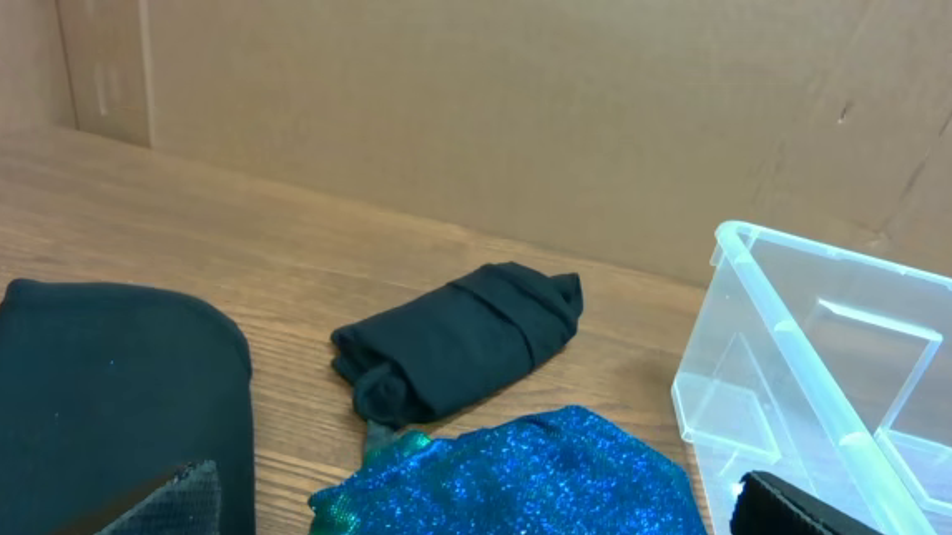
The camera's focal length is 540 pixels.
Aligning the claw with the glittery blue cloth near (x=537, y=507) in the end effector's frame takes 25 mm to the right and 98 mm down.
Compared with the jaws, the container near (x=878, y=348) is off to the right.
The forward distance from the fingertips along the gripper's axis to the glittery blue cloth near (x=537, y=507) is 87 mm.
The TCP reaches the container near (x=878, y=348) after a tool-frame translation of 295 mm to the right, 132 mm down and 267 mm forward.
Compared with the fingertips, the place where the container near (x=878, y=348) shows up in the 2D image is higher.
